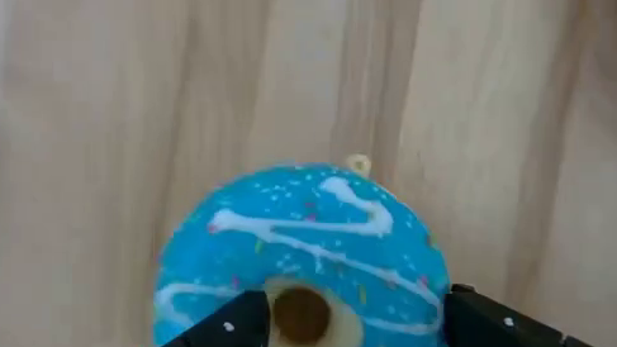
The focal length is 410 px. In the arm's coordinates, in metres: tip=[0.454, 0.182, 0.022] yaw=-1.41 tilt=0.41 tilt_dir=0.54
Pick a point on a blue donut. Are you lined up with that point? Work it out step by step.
Blue donut: pixel (305, 223)
Going straight down, the gripper lands at: (357, 299)
Gap right in the picture ≈ -0.012 m
Gap up in the picture ≈ 0.020 m
Picture right, in the arm's axes = (cos(yaw), sin(yaw)) = (cos(-1.41), sin(-1.41)) = (0.160, -0.987)
Picture up, in the arm's axes = (-sin(yaw), cos(yaw)) = (0.987, 0.160)
Move = gap right × picture right + gap up × picture up = -0.012 × (0.160, -0.987) + 0.020 × (0.987, 0.160) = (0.018, 0.015) m
Target = tip + move = (0.454, 0.182) + (0.018, 0.015) = (0.472, 0.197) m
Length of the move = √(0.018² + 0.015²) = 0.023 m
Lined up (within 0.02 m)? 0.023 ≥ 0.02, so no
